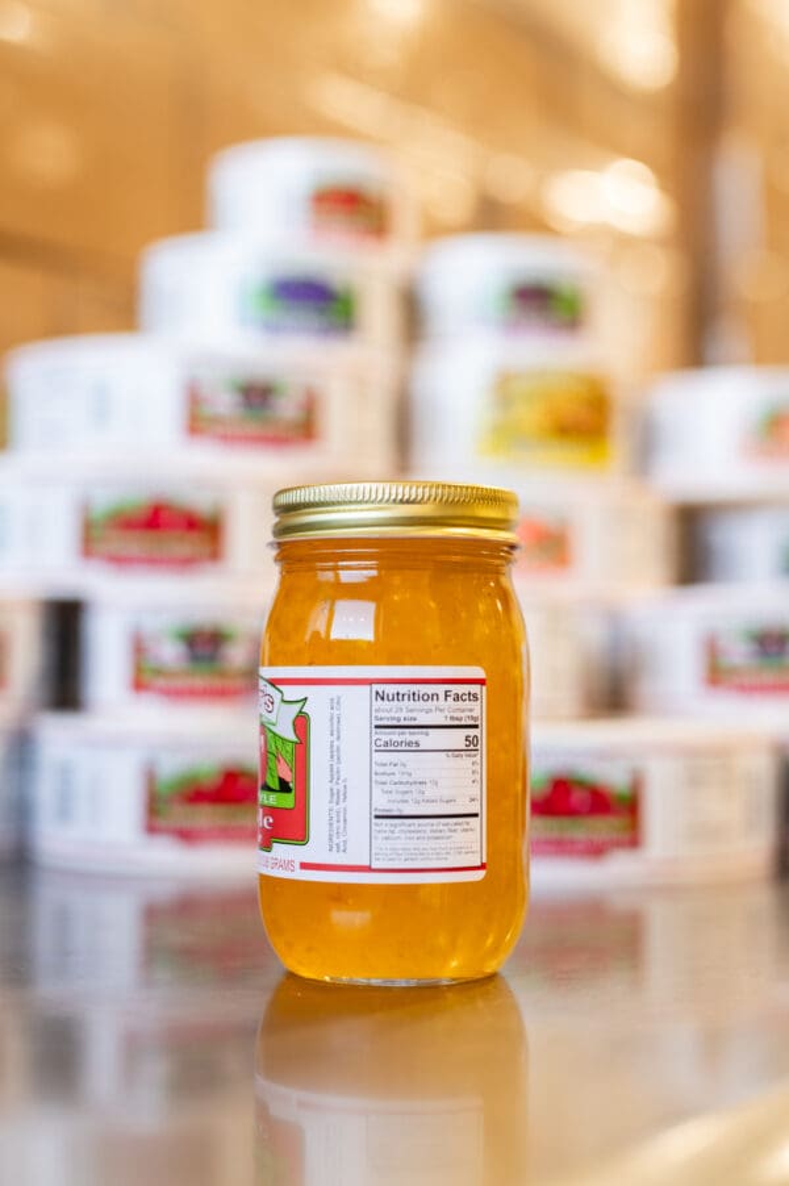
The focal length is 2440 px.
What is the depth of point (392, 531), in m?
0.691
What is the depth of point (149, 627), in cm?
103.3
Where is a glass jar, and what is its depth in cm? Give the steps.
Location: (392, 735)
Edges: (392, 980), (396, 483)
Size in pixels = sqrt((396 - 392)**2 + (980 - 483)**2) = 497 px
Actual size ~ 14.1 cm
Depth = focal length * actual size / size in pixels = 2440 * 14.1 / 497 = 69.2 cm
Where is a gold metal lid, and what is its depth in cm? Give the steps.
Location: (395, 510)
Edges: (274, 510), (516, 510)
Size in pixels = 516 - 274 = 242 px
Actual size ~ 6.9 cm
Depth = focal length * actual size / size in pixels = 2440 * 6.9 / 242 = 69.6 cm
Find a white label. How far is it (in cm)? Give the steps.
Location: (374, 775)
Edges: (261, 772), (484, 777)
Size in pixels = sqrt((484 - 261)**2 + (777 - 772)**2) = 223 px
Actual size ~ 6.3 cm
Depth = focal length * actual size / size in pixels = 2440 * 6.3 / 223 = 68.9 cm
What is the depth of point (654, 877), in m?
0.984
